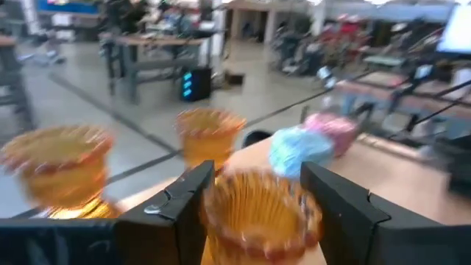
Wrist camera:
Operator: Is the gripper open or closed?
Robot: The gripper is open, with a gap between its fingers.
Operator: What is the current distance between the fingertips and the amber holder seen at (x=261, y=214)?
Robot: 2.0 centimetres
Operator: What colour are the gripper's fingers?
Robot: Black
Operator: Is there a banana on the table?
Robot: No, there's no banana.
